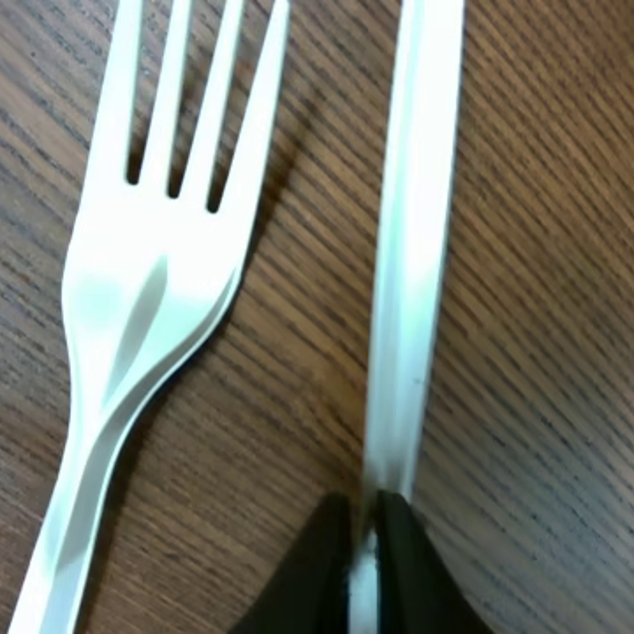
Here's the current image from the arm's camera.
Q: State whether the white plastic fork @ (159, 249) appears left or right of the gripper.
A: Left, I think.
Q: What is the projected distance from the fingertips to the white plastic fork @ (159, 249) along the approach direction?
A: 1.6 centimetres or so.
